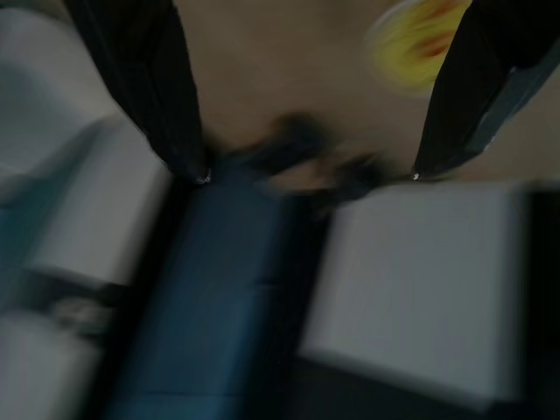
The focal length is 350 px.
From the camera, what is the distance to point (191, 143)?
0.281ft

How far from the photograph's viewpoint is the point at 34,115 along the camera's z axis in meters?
0.873

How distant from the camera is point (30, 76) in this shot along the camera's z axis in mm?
841

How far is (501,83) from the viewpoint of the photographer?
0.218 feet

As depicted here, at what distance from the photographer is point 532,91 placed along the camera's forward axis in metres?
0.067

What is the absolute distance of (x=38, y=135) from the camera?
2.915ft

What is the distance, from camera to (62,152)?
0.912 meters

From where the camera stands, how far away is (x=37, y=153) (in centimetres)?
89.8

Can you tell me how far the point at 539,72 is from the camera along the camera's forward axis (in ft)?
0.208
